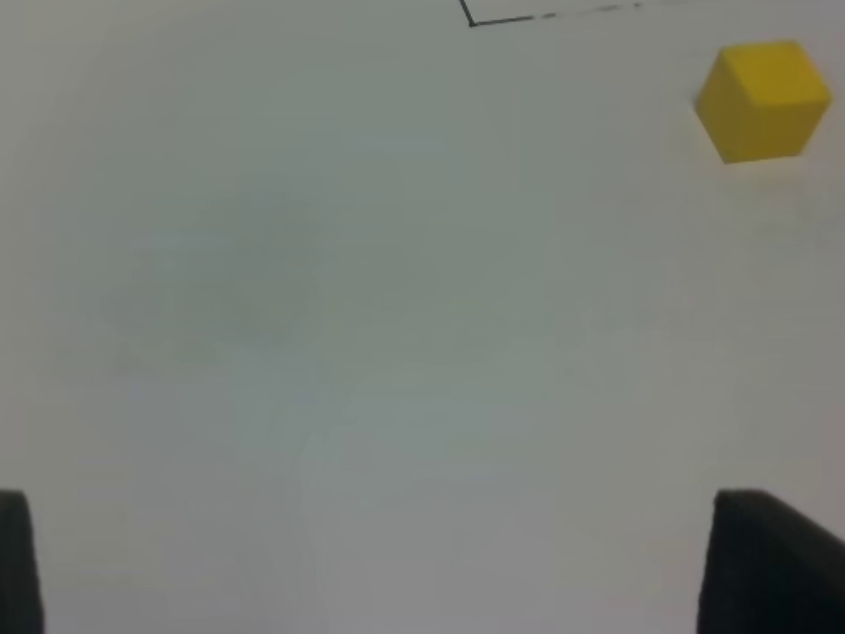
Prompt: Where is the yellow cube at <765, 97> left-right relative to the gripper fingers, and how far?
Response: 19 cm right

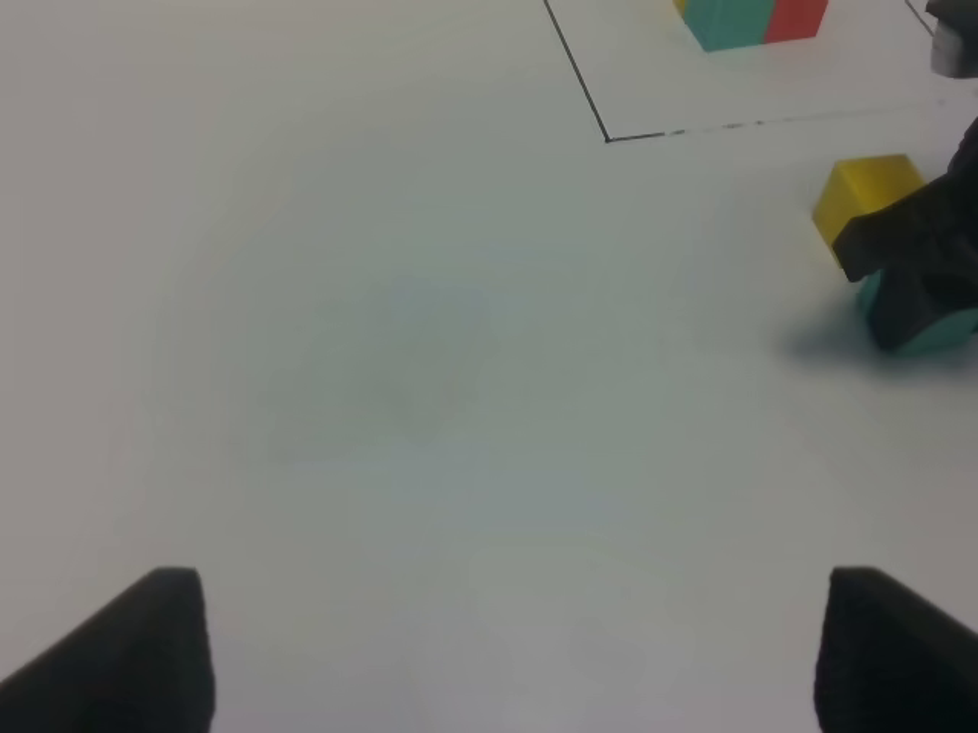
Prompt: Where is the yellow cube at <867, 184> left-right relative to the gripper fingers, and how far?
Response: 18 cm right

